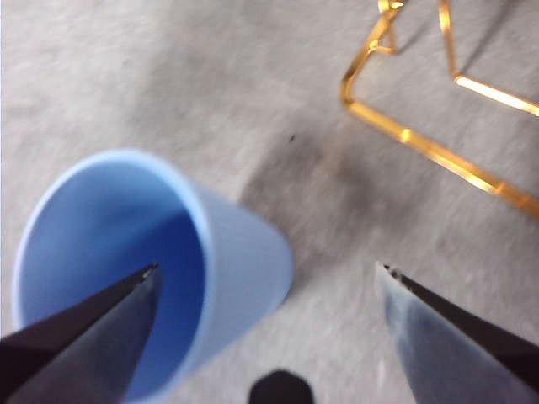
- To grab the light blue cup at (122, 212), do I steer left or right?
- left
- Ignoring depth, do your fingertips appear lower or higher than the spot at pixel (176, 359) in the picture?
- higher
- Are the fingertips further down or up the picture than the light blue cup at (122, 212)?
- down
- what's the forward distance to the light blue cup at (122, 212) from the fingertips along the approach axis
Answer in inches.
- 1.8 inches
